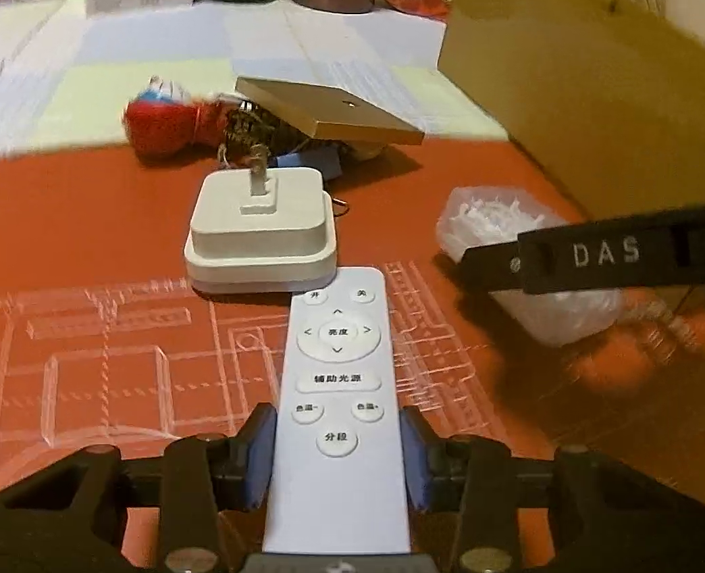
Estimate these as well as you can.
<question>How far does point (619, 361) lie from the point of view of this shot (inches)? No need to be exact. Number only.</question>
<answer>9</answer>
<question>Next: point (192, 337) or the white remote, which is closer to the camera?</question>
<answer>white remote</answer>
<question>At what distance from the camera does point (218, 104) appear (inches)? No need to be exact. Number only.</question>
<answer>11</answer>
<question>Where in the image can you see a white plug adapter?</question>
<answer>(263, 234)</answer>
